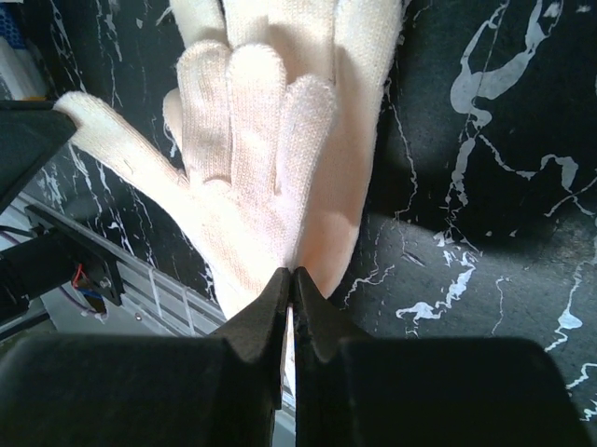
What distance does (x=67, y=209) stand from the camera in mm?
407

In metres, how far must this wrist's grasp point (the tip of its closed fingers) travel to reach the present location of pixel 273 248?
0.014

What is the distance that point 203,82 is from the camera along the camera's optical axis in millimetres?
166

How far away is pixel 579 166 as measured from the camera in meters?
0.114

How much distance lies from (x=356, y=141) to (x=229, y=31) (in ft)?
0.262

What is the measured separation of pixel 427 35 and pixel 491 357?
123 millimetres

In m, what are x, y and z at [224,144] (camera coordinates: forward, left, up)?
(0.167, 0.034, 0.038)

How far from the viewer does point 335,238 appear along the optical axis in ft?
0.489

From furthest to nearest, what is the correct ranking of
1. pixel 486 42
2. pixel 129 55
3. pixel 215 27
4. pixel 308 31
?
pixel 129 55, pixel 215 27, pixel 308 31, pixel 486 42

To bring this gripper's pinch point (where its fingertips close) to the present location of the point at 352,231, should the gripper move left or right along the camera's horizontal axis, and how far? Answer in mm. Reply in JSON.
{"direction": "right", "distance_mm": 25}

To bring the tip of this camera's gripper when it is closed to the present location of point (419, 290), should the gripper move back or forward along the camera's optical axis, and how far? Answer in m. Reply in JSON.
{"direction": "forward", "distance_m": 0.021}

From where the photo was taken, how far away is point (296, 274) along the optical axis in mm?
133

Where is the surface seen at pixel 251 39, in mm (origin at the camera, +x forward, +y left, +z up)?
(153, 20, 79)

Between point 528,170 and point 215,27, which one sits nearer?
point 528,170

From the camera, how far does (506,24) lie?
110mm

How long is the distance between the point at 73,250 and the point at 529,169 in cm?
45.1

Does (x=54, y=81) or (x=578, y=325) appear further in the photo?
(x=54, y=81)

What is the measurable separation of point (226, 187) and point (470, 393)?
14.8 centimetres

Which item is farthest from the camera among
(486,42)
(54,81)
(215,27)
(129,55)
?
(54,81)

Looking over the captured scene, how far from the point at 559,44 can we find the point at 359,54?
59 mm

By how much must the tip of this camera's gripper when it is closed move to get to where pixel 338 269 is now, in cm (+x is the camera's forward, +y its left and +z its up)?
(1.0, -1.9, 0.1)

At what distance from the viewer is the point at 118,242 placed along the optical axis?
0.358 meters

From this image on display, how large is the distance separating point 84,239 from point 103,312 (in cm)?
12.5

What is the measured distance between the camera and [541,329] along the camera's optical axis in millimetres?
143

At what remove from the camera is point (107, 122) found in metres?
0.169

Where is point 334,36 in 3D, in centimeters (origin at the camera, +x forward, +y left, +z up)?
(13.6, -1.3, 7.1)

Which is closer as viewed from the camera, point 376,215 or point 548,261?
point 548,261
